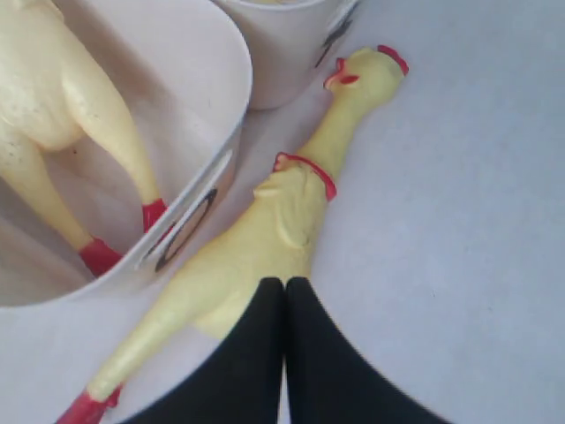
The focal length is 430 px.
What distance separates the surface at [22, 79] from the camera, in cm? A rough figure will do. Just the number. 25
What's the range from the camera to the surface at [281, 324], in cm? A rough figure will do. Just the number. 9
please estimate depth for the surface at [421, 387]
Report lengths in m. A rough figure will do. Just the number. 0.32
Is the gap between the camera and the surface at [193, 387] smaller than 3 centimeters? no
